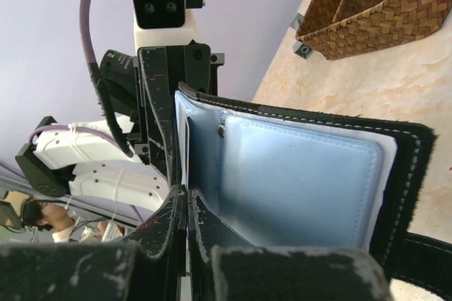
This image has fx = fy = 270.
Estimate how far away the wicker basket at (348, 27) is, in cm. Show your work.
Actual size ≈ 19.8 cm
Edges: (298, 29), (437, 29)
Size in the image = 437 - 298 = 139 px
Distance = focal length * actual size / size in the image = 270 * 19.8 / 139 = 38.5 cm
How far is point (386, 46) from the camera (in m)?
0.37
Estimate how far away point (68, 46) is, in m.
0.70
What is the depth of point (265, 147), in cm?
11.0
